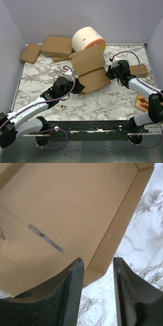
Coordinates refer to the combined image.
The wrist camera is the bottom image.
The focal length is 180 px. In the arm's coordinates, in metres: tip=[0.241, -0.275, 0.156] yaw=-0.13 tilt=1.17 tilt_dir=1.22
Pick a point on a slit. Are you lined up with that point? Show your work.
Slit: pixel (46, 238)
Going straight down, the gripper lands at: (58, 271)
Gap right in the image ≈ -0.035 m
Gap up in the image ≈ 0.028 m
Image right, in the arm's axes = (cos(yaw), sin(yaw)) = (cos(-0.13), sin(-0.13)) = (0.992, -0.130)
Image up, in the arm's axes = (-sin(yaw), cos(yaw)) = (0.130, 0.992)
Move = gap right × image right + gap up × image up = -0.035 × (0.992, -0.130) + 0.028 × (0.130, 0.992) = (-0.031, 0.032) m
Goal = tip + move = (0.241, -0.275) + (-0.031, 0.032) = (0.210, -0.243) m
Distance to move = √((-0.031)² + 0.032²) = 0.045 m
Lined up (within 0.02 m)? 0.045 ≥ 0.02, so no
